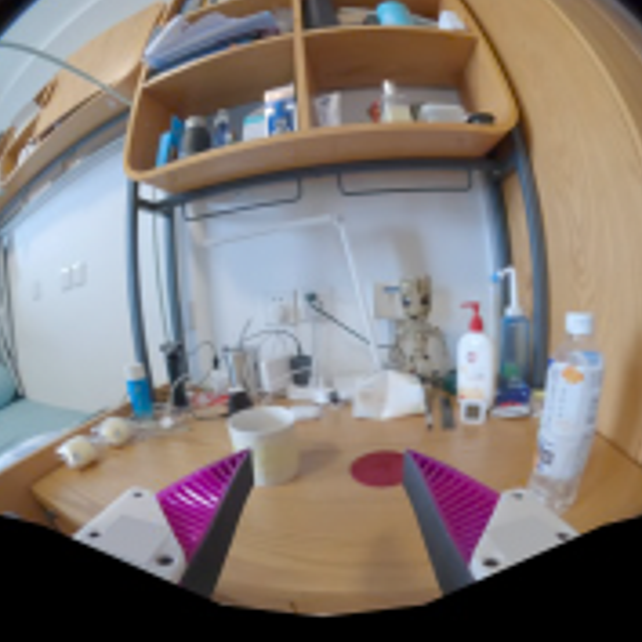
Which of these is closer to the viewer: the red label at (379, 469) or the blue cap at (136, 371)? Return JSON.
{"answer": "red label"}
Camera-wise, the spot at pixel (408, 266) or the spot at pixel (241, 389), which is closer? Return JSON.
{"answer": "spot at pixel (241, 389)"}
For this photo, is the spot at pixel (545, 194) or the spot at pixel (226, 411) closer to the camera? Return JSON.
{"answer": "spot at pixel (545, 194)"}
Which is nearer to us in this shot, the spot at pixel (567, 215) or the spot at pixel (313, 63)? Return JSON.
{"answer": "spot at pixel (567, 215)"}
